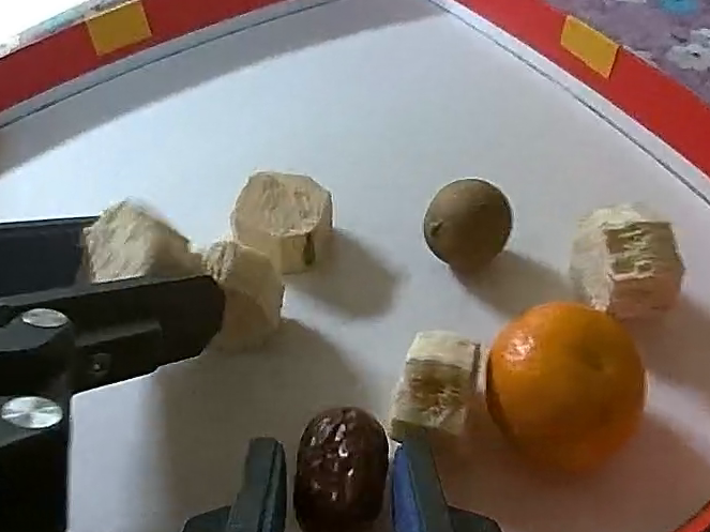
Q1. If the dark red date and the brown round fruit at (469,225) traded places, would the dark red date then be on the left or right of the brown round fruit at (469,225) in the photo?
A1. Right

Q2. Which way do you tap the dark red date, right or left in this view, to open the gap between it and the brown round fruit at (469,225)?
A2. Left

